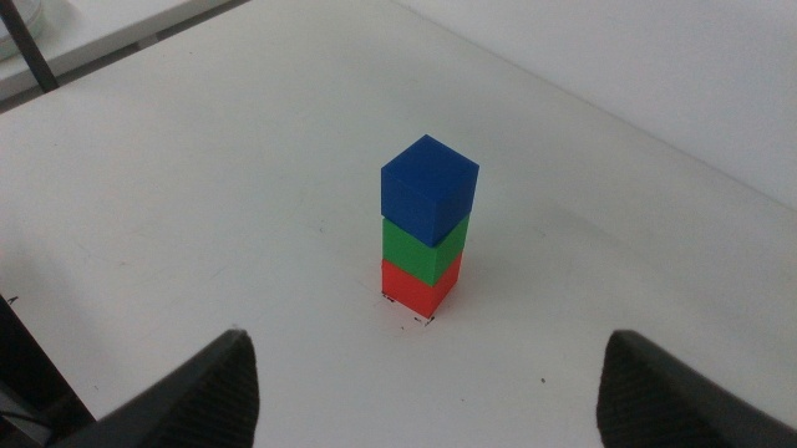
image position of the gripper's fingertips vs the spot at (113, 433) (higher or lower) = higher
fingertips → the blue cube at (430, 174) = 27.7 cm
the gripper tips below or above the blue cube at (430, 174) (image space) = below
